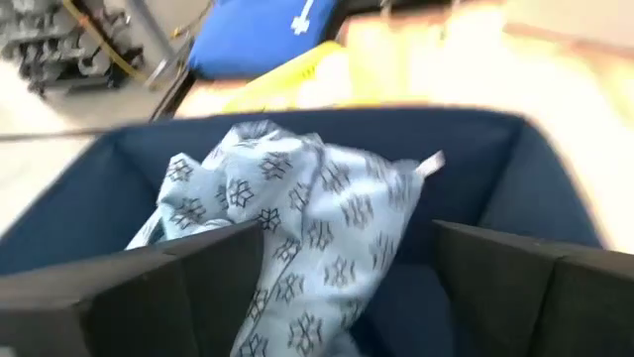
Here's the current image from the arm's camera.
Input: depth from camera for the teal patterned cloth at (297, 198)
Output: 0.118 m
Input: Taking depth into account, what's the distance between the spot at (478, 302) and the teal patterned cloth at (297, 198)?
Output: 0.066 m
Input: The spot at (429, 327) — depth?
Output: 0.214 m
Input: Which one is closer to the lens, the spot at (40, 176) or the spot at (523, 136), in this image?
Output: the spot at (523, 136)
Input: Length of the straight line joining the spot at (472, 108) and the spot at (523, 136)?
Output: 0.027 m
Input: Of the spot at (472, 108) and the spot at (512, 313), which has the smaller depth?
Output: the spot at (512, 313)
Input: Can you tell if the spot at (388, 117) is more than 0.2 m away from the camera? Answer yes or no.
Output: no
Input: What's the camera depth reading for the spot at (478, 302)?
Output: 0.080 m
